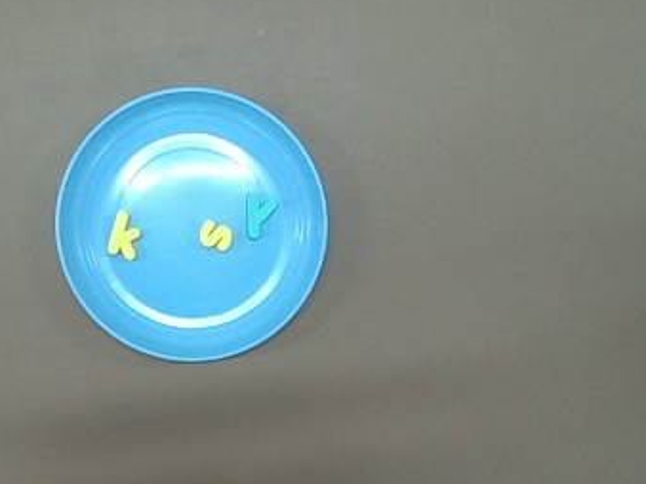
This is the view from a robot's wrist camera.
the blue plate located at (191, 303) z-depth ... 0.55 m
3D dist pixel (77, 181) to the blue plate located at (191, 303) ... 0.12 m
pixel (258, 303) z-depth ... 0.55 m
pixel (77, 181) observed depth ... 0.52 m
